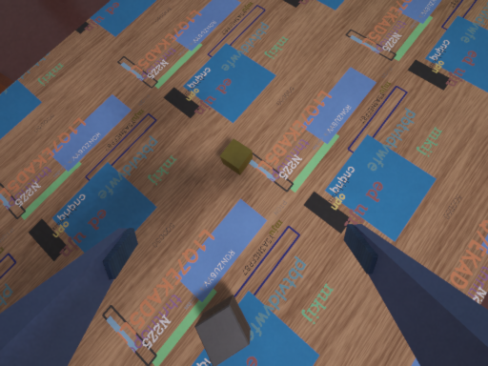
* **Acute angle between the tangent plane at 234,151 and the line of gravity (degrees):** 90
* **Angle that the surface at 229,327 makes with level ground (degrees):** 0
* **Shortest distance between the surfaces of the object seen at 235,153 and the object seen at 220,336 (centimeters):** 13
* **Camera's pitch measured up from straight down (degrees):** 14
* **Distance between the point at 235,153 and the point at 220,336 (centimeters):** 17
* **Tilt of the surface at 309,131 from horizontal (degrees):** 0
